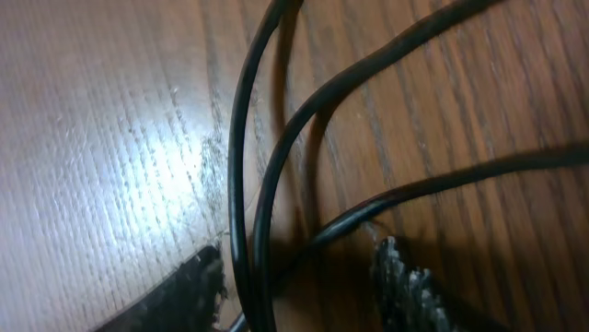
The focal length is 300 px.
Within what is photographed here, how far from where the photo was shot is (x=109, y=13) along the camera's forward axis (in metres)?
0.116

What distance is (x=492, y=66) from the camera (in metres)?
0.091

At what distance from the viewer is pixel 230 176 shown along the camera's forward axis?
9.3cm

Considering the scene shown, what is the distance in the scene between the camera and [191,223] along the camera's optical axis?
0.113m

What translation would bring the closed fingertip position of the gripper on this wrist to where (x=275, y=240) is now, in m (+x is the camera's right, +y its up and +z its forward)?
(-0.006, 0.008, 0.012)

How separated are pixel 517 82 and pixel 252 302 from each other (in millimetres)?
105

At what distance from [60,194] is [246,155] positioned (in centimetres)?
8.4

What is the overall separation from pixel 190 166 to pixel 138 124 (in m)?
0.027

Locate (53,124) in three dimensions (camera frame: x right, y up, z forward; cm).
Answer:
(-10.0, 1.7, 12.4)

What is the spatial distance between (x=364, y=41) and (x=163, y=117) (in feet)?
0.256

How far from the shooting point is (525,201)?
0.091 m

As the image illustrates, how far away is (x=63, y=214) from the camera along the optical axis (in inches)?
4.91

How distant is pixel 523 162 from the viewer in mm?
89

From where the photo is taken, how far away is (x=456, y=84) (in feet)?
0.305

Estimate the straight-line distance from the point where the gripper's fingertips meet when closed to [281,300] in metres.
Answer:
0.019

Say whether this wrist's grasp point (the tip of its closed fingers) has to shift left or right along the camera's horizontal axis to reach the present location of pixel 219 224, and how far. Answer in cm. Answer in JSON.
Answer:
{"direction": "left", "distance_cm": 2.7}

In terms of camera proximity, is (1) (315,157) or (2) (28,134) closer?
(1) (315,157)

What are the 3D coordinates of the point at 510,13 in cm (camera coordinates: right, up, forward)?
(6.6, 4.6, 8.9)

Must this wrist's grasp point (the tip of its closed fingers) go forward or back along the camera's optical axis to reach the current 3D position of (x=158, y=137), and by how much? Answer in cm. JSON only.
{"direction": "forward", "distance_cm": 1.9}

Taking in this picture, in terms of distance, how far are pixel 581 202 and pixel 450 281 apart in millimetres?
44

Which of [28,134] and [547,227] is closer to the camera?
[547,227]

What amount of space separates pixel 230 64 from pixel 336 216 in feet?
0.215

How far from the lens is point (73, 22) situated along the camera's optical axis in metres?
0.120

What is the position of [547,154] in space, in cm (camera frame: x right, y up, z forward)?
(7.6, 0.3, 8.8)

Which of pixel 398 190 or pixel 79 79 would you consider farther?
pixel 79 79
